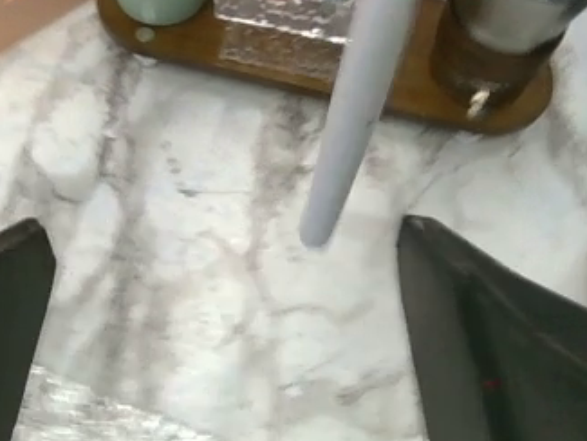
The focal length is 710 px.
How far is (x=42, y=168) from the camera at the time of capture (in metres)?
0.425

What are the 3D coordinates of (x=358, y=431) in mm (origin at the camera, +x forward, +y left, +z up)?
(384, -33, -109)

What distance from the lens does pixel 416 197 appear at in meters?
0.444

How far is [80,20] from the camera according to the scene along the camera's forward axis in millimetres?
473

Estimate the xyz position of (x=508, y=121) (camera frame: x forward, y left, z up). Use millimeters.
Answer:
(445, -134, 62)

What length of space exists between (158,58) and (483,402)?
1.267 feet

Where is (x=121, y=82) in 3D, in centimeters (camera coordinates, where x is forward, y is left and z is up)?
(45.6, 11.3, 9.1)

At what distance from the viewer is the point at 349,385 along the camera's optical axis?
39.2cm

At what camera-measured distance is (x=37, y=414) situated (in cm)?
36.8

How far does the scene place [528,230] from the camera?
44.3cm

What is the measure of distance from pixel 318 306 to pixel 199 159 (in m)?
0.116

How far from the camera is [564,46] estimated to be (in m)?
0.507

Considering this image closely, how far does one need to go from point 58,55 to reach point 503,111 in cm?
29.3

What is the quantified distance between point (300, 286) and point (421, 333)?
0.281 m

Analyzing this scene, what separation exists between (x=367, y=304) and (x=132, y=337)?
132 millimetres

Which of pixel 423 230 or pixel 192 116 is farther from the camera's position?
pixel 192 116

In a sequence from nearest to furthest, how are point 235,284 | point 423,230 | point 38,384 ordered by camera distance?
1. point 423,230
2. point 38,384
3. point 235,284

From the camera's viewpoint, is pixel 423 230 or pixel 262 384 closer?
pixel 423 230

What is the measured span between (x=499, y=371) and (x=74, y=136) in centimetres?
38.7

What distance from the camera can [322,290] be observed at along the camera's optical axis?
1.355ft

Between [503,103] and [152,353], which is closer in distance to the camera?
[152,353]

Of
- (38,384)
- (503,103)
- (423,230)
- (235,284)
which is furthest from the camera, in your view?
(503,103)

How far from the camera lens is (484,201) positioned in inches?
17.64
